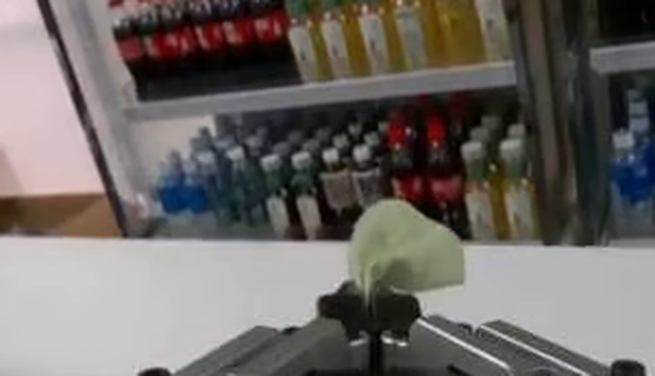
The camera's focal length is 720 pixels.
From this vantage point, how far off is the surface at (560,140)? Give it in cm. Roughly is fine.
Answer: approx. 109 cm
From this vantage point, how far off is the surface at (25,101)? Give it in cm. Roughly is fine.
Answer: approx. 261 cm
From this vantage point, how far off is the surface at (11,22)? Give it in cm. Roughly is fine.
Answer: approx. 246 cm
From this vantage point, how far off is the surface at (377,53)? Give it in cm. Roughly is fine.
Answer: approx. 126 cm
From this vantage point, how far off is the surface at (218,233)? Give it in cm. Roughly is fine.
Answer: approx. 162 cm
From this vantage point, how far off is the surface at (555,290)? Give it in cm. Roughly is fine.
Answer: approx. 44 cm
